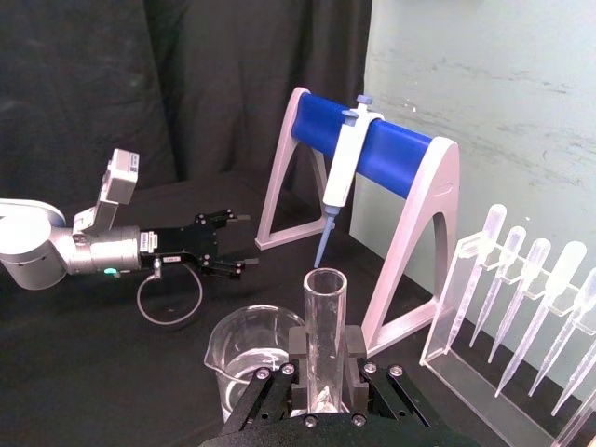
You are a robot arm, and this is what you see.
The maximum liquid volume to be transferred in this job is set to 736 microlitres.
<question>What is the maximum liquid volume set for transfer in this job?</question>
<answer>736 microlitres</answer>
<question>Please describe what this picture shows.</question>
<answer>The picture shows a laboratory-style setup on a black surface, with a gripper holding a clear tube near a glass beaker, a second robotic arm on the left, a micropipette on a pink and blue stand, and a clear rack of plastic droppers on the right.</answer>
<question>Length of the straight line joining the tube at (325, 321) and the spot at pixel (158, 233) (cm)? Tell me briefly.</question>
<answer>Around 39.1 centimeters.</answer>
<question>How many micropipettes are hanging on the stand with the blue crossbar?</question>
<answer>There is one micropipette hanging on the stand.</answer>
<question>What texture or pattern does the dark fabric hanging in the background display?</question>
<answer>Vertical folds and creases</answer>
